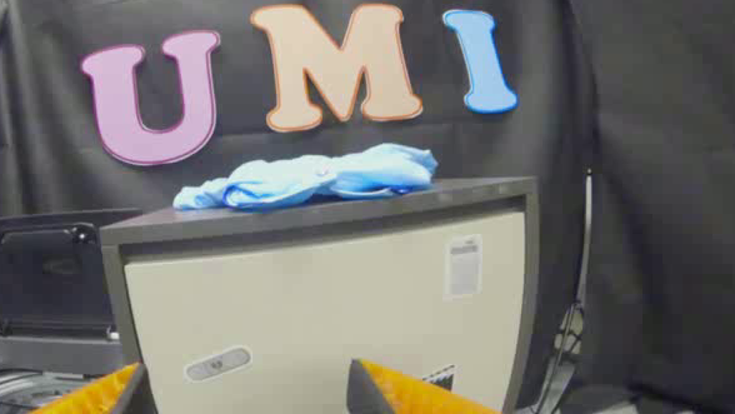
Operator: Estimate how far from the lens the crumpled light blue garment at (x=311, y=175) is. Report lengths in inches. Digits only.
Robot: 12.2
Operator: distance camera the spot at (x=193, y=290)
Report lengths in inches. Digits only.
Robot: 10.7
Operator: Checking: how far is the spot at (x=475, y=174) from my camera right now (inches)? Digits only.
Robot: 35.7
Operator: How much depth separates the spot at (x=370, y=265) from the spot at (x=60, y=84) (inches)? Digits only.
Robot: 12.7
